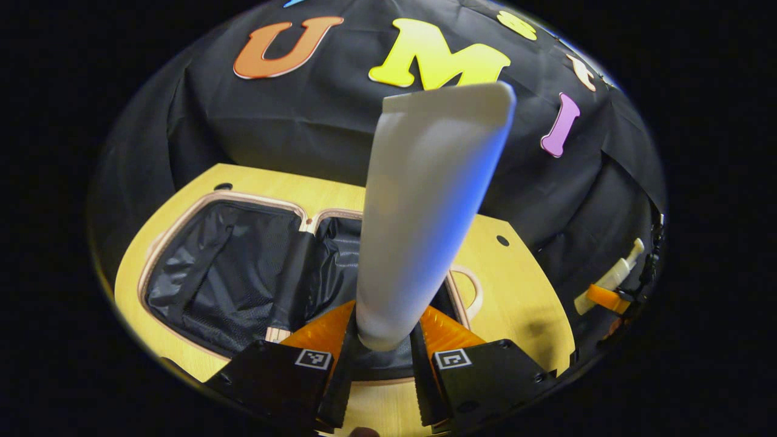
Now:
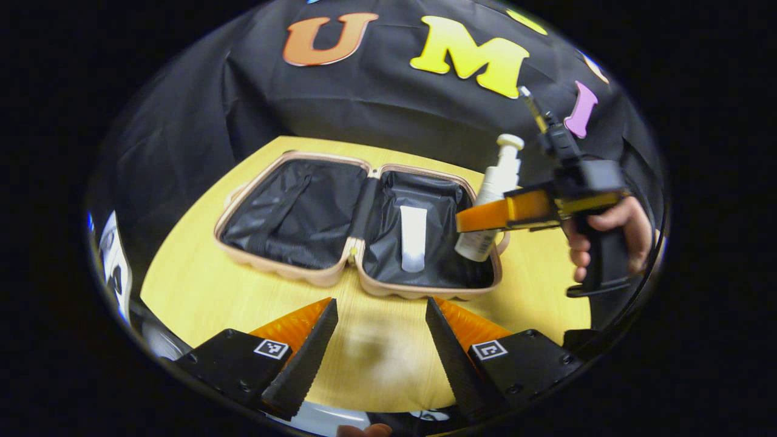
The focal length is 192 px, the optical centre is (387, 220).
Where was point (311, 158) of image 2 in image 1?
[238, 199]
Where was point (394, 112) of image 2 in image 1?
[343, 136]
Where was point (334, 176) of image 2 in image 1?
[259, 229]
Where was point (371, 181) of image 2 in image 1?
[303, 237]
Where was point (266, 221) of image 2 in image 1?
[180, 290]
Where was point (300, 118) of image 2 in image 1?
[239, 143]
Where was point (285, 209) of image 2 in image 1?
[199, 276]
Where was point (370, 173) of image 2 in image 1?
[303, 225]
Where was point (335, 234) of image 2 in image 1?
[257, 314]
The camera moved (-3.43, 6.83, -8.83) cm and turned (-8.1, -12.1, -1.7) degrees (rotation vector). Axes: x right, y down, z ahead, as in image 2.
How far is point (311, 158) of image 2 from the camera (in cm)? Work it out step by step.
In image 1: (238, 199)
Lens distortion: too large to triangulate
Depth ≈ 39.5 cm
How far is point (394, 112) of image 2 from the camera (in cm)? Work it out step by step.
In image 1: (343, 136)
Lens distortion: too large to triangulate
Depth ≈ 49.3 cm
